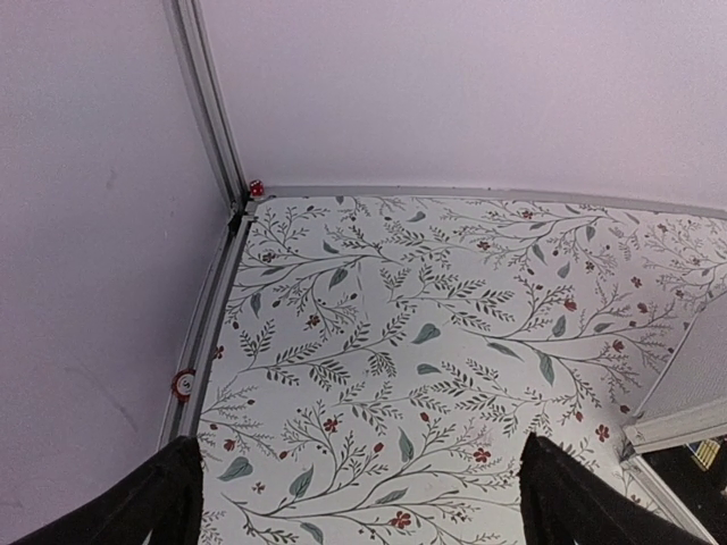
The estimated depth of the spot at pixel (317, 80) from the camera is 429 millimetres.
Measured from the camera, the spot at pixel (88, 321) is 266 millimetres away.
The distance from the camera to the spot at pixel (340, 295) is 417 millimetres.
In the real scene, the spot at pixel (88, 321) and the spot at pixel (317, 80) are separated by 362 millimetres, point to point.
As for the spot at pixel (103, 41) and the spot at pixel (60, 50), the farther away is the spot at pixel (103, 41).
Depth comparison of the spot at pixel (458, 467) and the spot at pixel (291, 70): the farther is the spot at pixel (291, 70).
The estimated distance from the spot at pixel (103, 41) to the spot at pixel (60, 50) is 56 millimetres.
